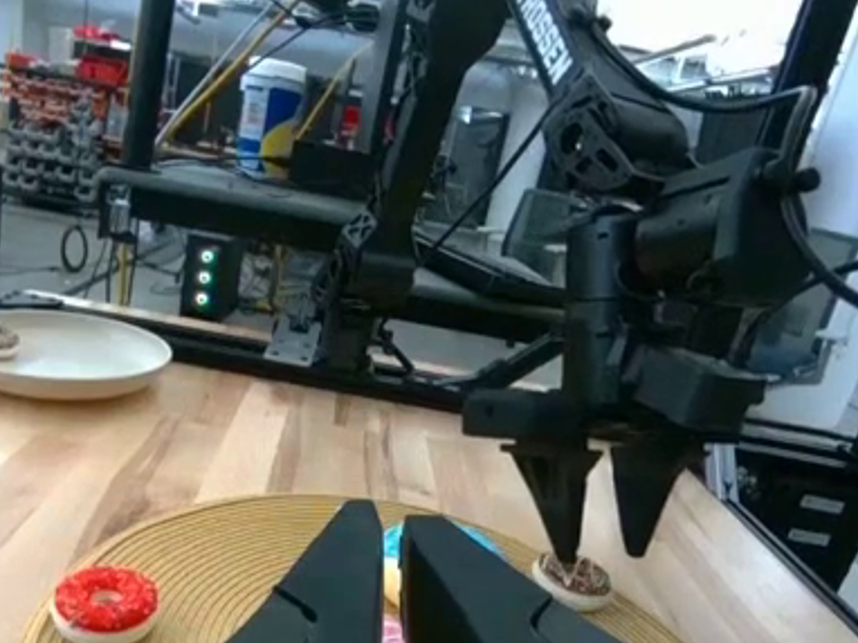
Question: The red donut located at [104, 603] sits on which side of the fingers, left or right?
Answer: That's left.

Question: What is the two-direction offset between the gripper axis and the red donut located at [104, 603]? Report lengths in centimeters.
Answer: The gripper should go 11.5 cm left and 14.1 cm down.

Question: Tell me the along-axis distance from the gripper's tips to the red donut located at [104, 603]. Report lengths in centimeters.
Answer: 18.4 cm forward.

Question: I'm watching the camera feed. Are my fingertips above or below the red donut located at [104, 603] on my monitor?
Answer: The fingertips appear above the red donut located at [104, 603] in the picture.

